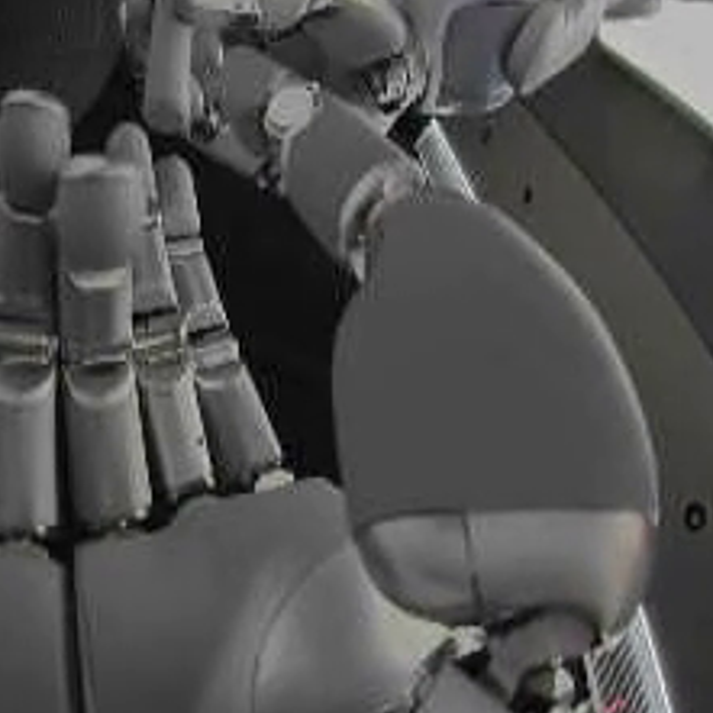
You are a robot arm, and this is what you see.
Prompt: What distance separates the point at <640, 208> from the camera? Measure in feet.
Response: 5.2

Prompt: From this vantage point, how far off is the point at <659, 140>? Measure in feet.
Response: 4.9

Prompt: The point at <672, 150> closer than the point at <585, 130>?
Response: yes

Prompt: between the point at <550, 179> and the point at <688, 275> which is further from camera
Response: point at <550, 179>

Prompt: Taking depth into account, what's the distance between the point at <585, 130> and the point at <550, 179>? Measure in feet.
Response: 0.8

